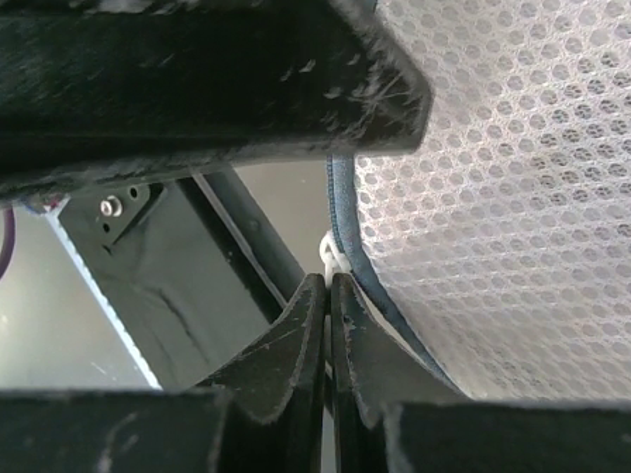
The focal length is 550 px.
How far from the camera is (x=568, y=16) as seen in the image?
11.2 cm

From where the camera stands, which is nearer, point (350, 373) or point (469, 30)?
point (350, 373)

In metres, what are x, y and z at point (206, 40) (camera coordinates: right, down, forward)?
(-0.015, -0.028, 0.077)

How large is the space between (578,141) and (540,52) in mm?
22

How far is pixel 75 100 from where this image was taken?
7.6cm

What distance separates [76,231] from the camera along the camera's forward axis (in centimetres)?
38.5

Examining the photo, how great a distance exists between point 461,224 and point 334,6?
0.071m

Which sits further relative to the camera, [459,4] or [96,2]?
[459,4]

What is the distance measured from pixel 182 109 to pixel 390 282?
0.255 feet

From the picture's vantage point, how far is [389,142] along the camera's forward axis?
9.5 cm

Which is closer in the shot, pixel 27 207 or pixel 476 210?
pixel 476 210

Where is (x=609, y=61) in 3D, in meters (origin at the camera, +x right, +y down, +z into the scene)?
(0.063, -0.038, 0.113)

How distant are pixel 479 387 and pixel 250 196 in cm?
18.7

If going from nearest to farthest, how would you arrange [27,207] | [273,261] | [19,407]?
[19,407], [273,261], [27,207]

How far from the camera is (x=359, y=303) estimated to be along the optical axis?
0.118 m

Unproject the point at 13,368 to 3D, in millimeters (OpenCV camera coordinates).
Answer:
(-265, 115, 502)

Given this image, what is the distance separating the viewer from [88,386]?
1.441ft

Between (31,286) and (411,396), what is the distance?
44.0 centimetres

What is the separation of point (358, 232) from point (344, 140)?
4.7 cm

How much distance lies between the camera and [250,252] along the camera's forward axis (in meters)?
0.318

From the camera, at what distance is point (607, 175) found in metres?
0.120

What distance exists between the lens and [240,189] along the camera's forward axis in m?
0.308

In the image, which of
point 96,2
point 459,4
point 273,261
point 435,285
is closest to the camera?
point 96,2
